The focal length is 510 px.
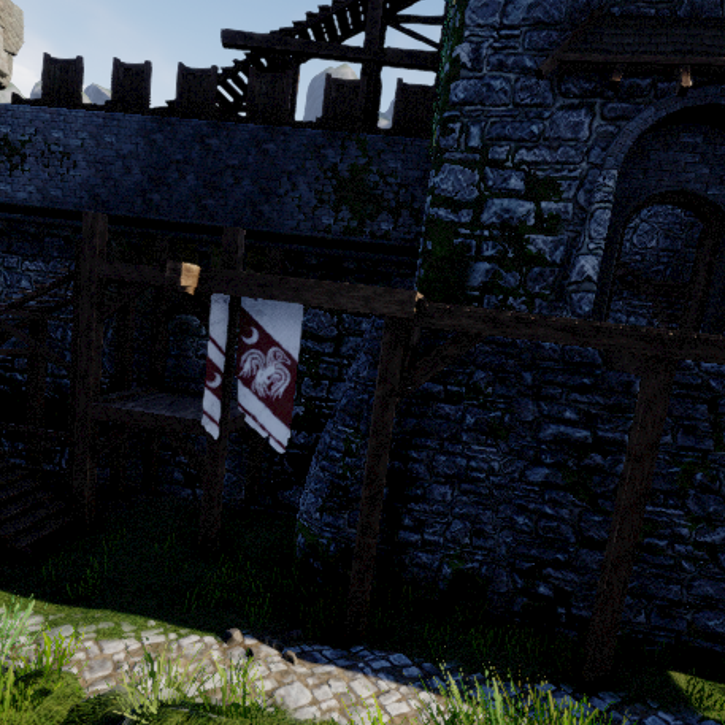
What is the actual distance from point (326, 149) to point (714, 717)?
1368 cm

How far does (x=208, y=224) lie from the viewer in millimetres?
13425

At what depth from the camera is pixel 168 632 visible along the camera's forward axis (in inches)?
313

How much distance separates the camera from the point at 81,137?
13.7 m

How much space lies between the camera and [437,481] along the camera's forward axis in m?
10.2

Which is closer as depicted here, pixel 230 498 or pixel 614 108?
pixel 614 108

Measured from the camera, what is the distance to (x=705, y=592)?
30.6ft

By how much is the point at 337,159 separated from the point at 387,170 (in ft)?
4.29

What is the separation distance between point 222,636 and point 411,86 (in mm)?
13343

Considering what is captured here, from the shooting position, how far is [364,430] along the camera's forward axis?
1017cm

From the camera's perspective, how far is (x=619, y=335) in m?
7.59

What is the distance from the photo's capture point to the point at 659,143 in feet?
35.0

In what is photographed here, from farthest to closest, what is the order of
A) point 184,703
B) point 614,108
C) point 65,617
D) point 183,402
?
point 183,402 → point 614,108 → point 65,617 → point 184,703

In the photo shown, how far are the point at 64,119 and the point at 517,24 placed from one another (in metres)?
11.4

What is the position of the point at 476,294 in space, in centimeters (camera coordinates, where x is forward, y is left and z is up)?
(1073, -236, 139)

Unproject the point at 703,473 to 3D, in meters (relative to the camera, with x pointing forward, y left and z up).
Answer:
(9.56, -6.39, -2.11)

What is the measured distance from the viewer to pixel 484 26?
10.4 m

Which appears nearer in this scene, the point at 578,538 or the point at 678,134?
the point at 578,538

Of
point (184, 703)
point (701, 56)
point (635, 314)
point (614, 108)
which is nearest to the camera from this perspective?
point (184, 703)

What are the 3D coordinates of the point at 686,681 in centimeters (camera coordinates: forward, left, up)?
(860, -560, -555)

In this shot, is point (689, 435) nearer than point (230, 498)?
Yes

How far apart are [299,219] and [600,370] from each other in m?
8.01

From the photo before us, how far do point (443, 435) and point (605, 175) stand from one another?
5862 millimetres
